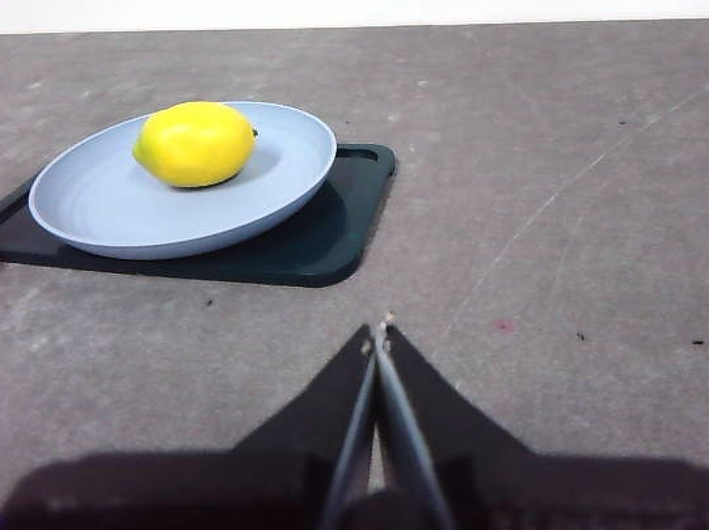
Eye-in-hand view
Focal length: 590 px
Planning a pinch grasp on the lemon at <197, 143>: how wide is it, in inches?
Around 3.0 in.
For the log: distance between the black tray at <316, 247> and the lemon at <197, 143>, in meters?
Around 0.109 m.
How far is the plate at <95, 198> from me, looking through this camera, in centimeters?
Around 40.6 cm.
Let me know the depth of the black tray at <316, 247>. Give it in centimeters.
Around 35.0 cm.
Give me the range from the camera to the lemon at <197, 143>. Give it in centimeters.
Around 38.1 cm.
